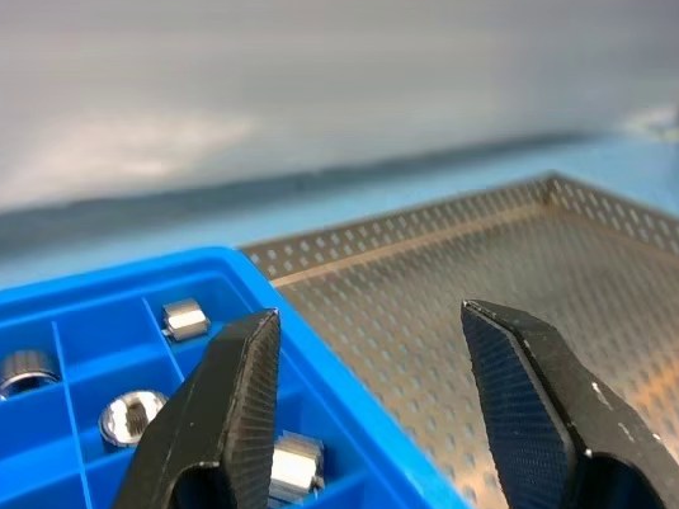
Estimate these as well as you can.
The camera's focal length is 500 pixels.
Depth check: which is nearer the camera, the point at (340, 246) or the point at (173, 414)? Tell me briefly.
The point at (173, 414), I think.
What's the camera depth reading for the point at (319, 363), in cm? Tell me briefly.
It's 24.7 cm away.
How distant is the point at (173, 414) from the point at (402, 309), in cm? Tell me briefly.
Roughly 34.0 cm in a straight line.
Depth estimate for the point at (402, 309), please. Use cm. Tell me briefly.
Roughly 40.2 cm.
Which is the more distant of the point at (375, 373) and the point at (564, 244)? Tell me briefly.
The point at (564, 244) is more distant.
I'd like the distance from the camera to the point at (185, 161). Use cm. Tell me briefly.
Roughly 57.9 cm.
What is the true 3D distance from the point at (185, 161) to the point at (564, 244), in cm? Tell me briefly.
Approximately 42.7 cm.
